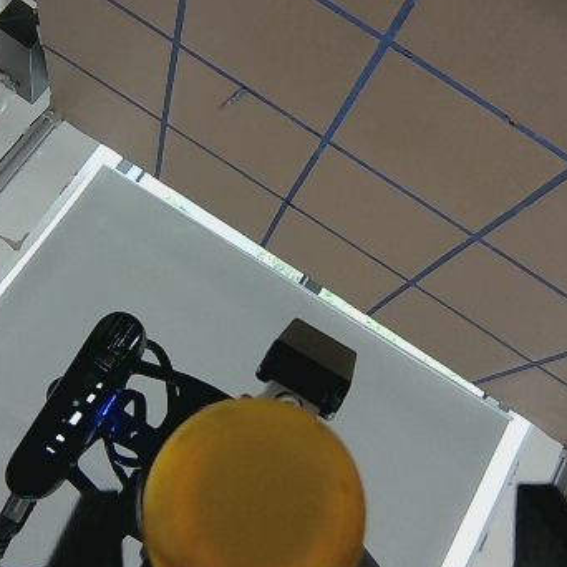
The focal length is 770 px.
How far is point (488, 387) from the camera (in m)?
1.443
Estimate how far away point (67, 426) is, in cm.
32.3
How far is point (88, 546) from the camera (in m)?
0.129
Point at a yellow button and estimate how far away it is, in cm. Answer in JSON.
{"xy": [251, 496], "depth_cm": 13.4}
